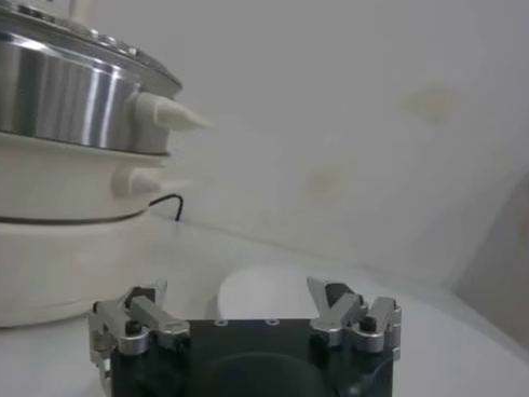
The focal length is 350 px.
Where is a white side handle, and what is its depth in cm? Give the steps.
Location: (158, 109)
Edge pixels: (168, 128), (176, 102)
Size in pixels = √((176 - 168)² + (128 - 102)²) = 27 px
Real size ≈ 2.2 cm
Distance from the camera = focal length · real size / size in pixels = 350 · 2.2 / 27 = 28.5 cm
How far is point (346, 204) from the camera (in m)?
0.64
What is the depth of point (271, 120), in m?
0.63
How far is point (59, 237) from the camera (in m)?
0.25
